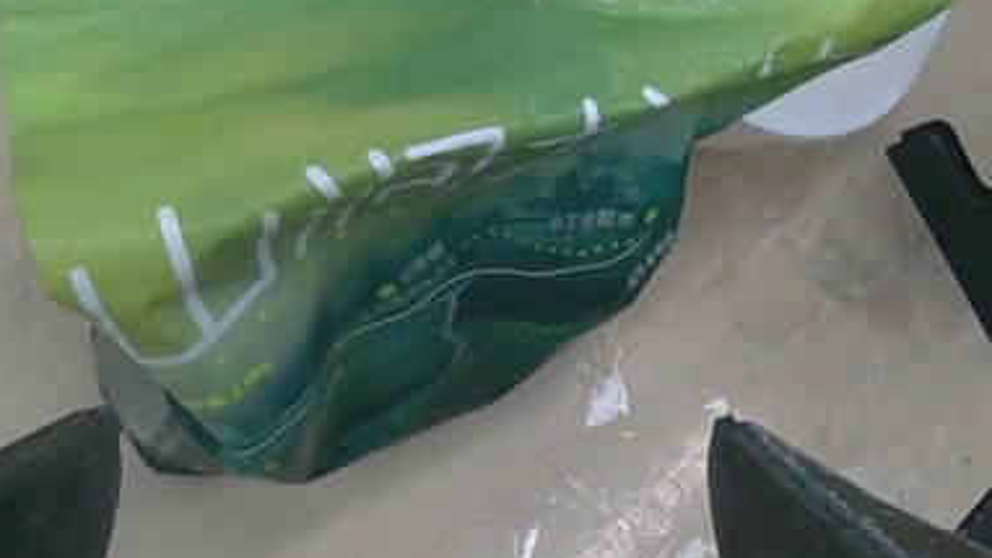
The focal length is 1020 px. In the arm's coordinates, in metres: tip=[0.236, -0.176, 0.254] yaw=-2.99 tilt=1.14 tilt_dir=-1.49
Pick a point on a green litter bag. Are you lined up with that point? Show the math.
Green litter bag: pixel (338, 169)
Going straight down, the gripper lands at: (326, 518)
Offset right in the image ≈ -0.011 m
Offset up in the image ≈ 0.056 m
Image right, in the arm's axes = (cos(yaw), sin(yaw)) = (cos(-2.99), sin(-2.99)) = (-0.989, -0.151)
Image up, in the arm's axes = (-sin(yaw), cos(yaw)) = (0.151, -0.989)
Move = offset right × image right + offset up × image up = -0.011 × (-0.989, -0.151) + 0.056 × (0.151, -0.989) = (0.019, -0.054) m
New position = tip + move = (0.236, -0.176) + (0.019, -0.054) = (0.255, -0.230) m
Length of the move = √(0.019² + (-0.054)²) = 0.057 m
Lined up (within 0.02 m)? 0.057 ≥ 0.02, so no
